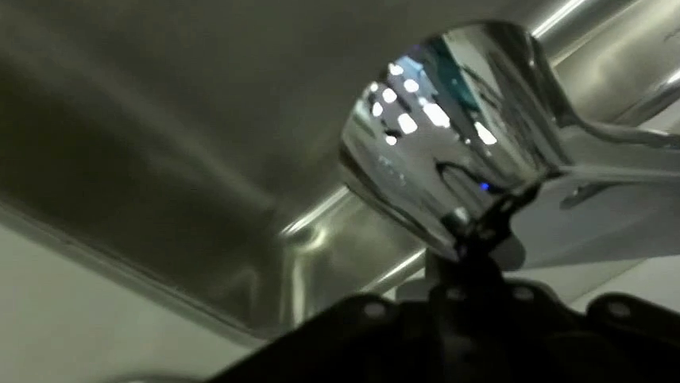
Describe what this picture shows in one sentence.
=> A dark gripper is close to a shiny, curved metal object, with a brushed metal surface that looks like a basin or tray behind it.
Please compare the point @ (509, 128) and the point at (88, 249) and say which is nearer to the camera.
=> point @ (509, 128)
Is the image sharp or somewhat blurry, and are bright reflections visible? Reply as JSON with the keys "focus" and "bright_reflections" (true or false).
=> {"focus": "somewhat blurry", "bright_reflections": true}
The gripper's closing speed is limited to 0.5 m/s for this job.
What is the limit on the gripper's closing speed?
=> 0.5 m/s
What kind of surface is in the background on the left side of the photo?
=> Dull grey metal with a pale edge area
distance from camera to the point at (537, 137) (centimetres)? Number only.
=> 14
